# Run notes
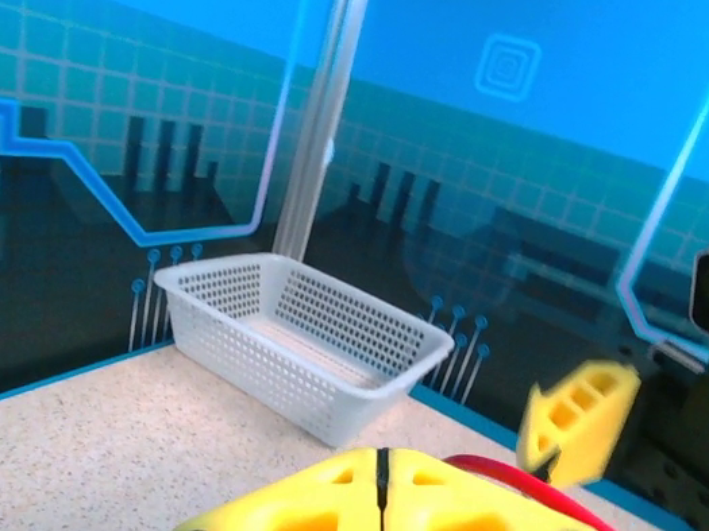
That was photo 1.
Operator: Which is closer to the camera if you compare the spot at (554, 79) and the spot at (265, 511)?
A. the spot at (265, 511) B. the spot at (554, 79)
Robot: A
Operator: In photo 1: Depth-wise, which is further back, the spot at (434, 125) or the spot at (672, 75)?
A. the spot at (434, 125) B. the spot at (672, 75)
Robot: A
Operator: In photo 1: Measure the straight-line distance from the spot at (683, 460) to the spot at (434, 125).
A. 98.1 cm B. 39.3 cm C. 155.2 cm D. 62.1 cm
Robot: D
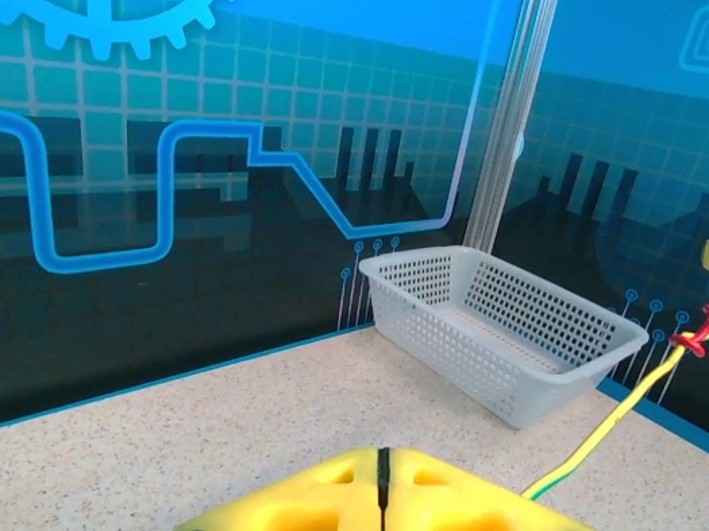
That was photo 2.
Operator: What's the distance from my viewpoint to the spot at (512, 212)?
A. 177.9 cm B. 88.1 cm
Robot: B
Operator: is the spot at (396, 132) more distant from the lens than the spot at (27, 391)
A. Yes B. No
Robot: A
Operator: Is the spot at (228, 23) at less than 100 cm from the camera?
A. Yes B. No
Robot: A
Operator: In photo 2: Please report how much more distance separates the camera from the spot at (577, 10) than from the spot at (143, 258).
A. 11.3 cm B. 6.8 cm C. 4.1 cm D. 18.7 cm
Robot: D
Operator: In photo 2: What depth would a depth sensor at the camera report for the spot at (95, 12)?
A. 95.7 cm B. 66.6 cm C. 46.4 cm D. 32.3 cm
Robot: C
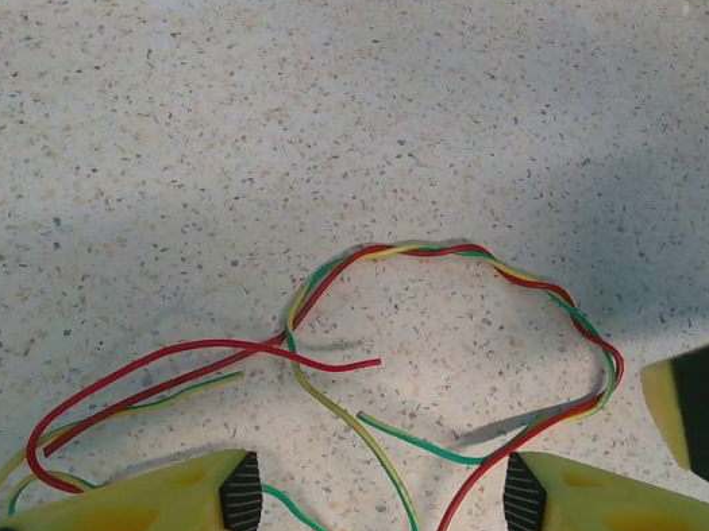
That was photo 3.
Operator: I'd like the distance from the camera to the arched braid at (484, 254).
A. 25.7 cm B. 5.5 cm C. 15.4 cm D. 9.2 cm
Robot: A
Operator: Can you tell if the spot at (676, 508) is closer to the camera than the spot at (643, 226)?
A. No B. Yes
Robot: B
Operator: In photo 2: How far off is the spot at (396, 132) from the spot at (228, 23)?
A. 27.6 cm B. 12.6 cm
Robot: A
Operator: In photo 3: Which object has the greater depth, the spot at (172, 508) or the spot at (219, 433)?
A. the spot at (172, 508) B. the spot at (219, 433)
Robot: B
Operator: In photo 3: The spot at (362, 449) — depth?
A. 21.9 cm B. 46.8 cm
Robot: A
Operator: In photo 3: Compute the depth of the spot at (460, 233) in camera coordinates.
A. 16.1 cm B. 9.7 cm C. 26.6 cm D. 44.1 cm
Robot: C
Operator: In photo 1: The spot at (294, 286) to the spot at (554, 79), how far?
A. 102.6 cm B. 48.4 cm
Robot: B
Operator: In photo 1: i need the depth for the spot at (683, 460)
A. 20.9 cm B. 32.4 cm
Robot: A
